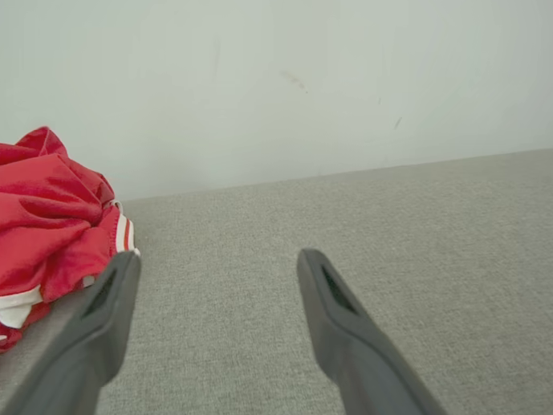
Work out how far the spot at pixel (253,323) is from the camera's viewpoint. (Unit: cm) No need to be exact.
roughly 25 centimetres
Can you see whether the spot at pixel (54,216) or the spot at pixel (327,188) is farther from the camera?
the spot at pixel (327,188)
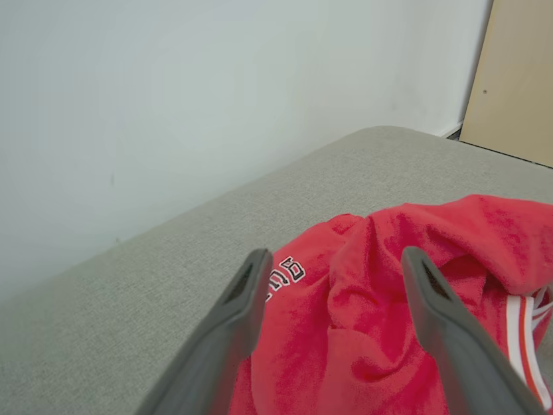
Work out how far the spot at pixel (50,291) is from the camera's viewpoint. (Unit: cm) No need to be exact.
roughly 31 centimetres
Can you see whether the spot at pixel (1,157) or the spot at pixel (101,325) is farther from the camera?
the spot at pixel (1,157)
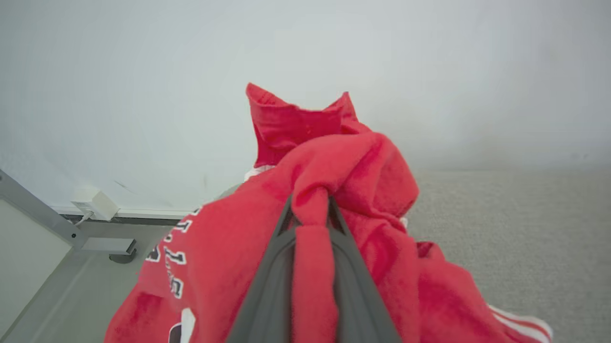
Work out how far the spot at pixel (322,89) is from the camera's viewpoint. (Unit: cm) No need to be exact.
roughly 39 centimetres
Can you see whether the white wall box at (95,202) or the spot at pixel (468,253) is farther from the camera?
the white wall box at (95,202)
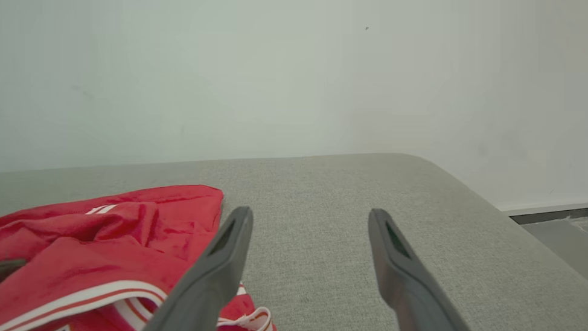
Work out how far the spot at pixel (297,9) is from the camera's viewpoint. (Unit: cm) No need to be exact.
roughly 58 centimetres
Can you see whether the spot at pixel (190,25) or the garment at (110,229) is farther from the camera?
the spot at pixel (190,25)
